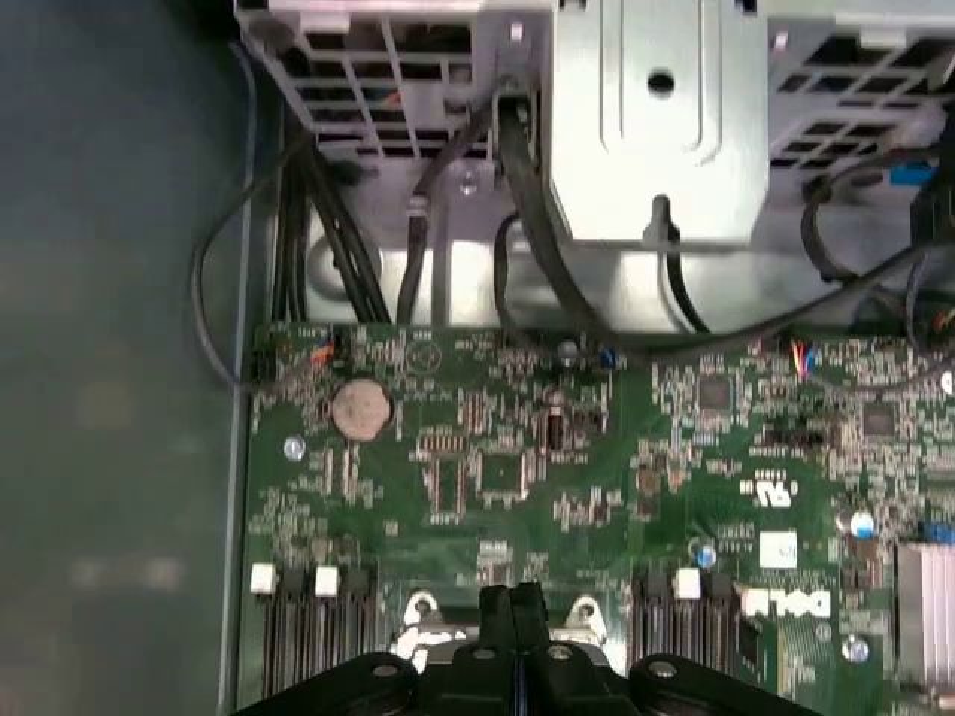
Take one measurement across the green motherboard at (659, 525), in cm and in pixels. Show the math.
Physical size ≈ 23.9 cm
Edges: (244, 513), (924, 533)
Apparent size = √((924 − 244)² + (533 − 513)²) = 680 px
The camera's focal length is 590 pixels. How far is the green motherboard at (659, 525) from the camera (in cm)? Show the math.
Depth = focal length × physical size / apparent size = 590 × 23.9 / 680 = 20.7 cm
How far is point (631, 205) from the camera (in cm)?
13.0
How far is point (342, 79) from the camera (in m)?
0.168
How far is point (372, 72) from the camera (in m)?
0.164
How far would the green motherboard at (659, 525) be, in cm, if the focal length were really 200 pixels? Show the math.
Depth = focal length × physical size / apparent size = 200 × 23.9 / 680 = 7.0 cm
